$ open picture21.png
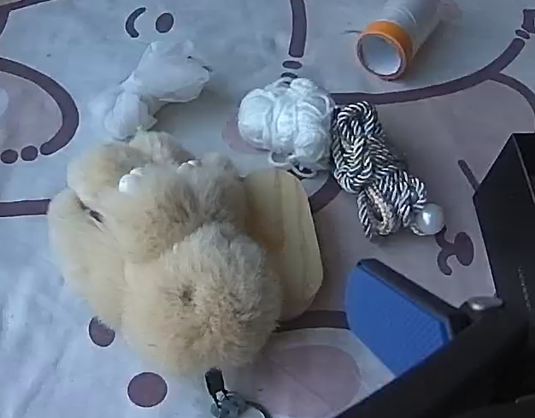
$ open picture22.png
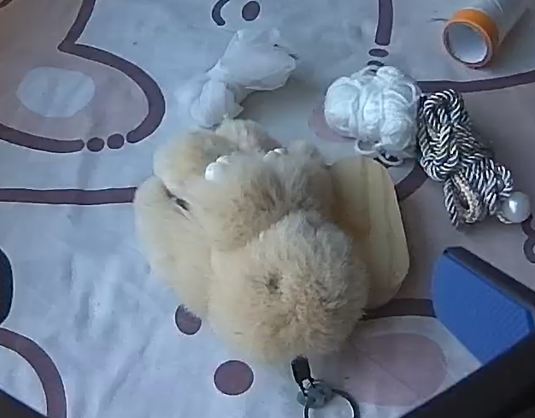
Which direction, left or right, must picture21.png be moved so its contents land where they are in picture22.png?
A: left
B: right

B

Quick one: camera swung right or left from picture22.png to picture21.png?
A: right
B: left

A

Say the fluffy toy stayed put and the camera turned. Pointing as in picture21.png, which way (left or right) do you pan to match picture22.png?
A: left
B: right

A

